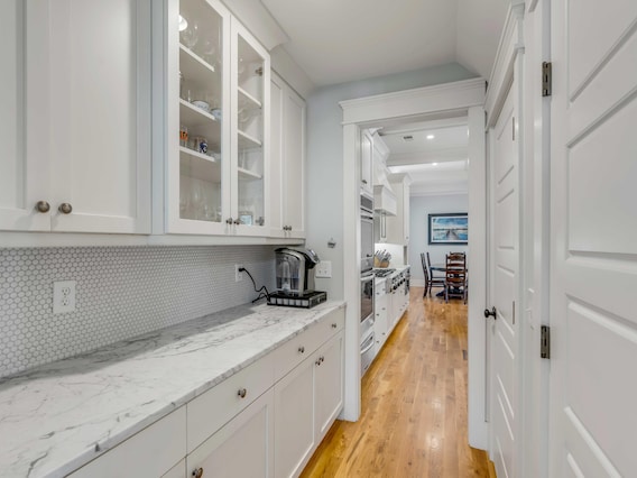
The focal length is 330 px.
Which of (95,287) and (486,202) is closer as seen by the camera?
(95,287)

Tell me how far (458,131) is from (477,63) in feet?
7.23

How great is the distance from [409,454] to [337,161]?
206 cm

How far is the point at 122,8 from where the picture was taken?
1108mm

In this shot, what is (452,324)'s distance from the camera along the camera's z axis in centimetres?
530

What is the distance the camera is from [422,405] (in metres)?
2.72

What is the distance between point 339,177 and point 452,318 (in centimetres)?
434

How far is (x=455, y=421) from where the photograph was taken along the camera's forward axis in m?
2.48

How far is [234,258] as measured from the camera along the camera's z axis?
212 cm

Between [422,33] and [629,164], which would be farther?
[422,33]

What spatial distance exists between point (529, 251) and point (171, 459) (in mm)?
1319

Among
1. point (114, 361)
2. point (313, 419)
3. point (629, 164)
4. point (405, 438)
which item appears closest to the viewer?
point (629, 164)

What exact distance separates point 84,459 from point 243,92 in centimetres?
161

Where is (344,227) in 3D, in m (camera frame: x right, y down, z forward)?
(0.20, -0.09, 2.46)

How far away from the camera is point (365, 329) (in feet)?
9.83

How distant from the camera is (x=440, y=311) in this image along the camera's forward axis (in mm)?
6271

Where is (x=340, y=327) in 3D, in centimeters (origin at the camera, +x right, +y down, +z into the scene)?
(16, 63, 234)

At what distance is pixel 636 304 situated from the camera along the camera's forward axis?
1.84 ft

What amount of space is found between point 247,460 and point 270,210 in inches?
50.7

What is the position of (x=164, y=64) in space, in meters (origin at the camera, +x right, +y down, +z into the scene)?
(-0.57, -0.65, 1.21)

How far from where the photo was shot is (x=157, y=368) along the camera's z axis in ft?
3.58

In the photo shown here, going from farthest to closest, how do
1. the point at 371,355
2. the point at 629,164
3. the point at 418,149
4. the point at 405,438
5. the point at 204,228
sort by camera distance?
the point at 418,149
the point at 371,355
the point at 405,438
the point at 204,228
the point at 629,164

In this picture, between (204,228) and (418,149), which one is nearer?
(204,228)
